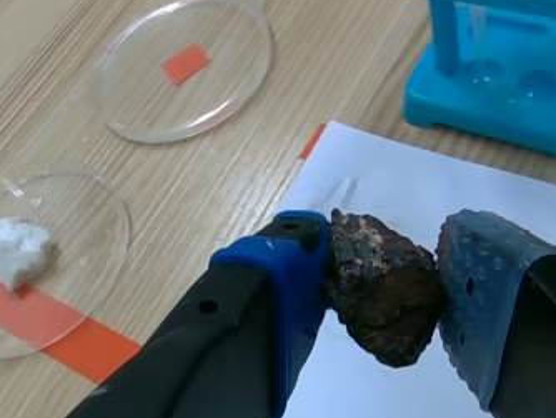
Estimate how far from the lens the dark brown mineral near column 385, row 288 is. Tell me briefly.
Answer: It's about 12.8 centimetres away.
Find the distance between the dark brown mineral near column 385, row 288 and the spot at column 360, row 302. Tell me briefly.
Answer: That's roughly 0.6 centimetres.
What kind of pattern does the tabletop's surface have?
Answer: The tabletop has a streaky wood-grain pattern.
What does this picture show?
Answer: A gripper with blue fingertips holds a rough, dark brown rock above a wooden-looking table with white paper, clear round dishes, orange-red tape and a blue rack on it.
